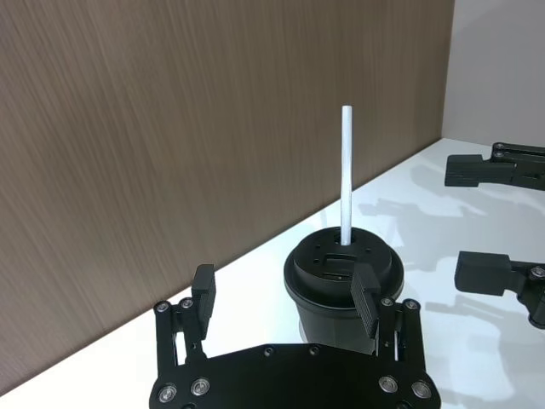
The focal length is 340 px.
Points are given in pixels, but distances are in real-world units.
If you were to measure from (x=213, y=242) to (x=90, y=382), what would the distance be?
0.609 feet

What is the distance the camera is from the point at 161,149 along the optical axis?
333mm

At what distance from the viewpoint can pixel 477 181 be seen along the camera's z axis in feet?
0.665

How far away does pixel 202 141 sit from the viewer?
359 mm

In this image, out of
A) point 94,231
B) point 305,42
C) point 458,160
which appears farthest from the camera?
point 305,42

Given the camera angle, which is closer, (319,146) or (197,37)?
(197,37)

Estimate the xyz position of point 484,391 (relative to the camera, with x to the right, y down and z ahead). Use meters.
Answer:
(0.159, 0.139, 0.249)

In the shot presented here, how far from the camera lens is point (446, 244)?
40.8 cm

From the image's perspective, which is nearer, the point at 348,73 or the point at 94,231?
the point at 94,231

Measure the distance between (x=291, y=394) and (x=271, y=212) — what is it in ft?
1.182

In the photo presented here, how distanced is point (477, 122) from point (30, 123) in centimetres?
68.6

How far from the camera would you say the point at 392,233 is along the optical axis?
0.434m

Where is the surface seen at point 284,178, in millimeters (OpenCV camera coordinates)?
(18, -38, 452)

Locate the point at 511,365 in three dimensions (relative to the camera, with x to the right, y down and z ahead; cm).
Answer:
(19.0, 12.6, 26.3)

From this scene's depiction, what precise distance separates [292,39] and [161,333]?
358mm

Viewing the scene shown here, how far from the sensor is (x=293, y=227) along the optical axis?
480 mm

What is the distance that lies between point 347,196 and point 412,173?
0.368 meters

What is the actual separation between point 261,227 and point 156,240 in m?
0.145

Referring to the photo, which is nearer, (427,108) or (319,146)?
(319,146)

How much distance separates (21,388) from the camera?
0.990 ft

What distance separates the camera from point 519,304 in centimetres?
31.5

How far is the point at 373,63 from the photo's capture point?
1.595ft

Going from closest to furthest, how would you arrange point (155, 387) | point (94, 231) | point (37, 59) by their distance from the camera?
point (155, 387) → point (37, 59) → point (94, 231)
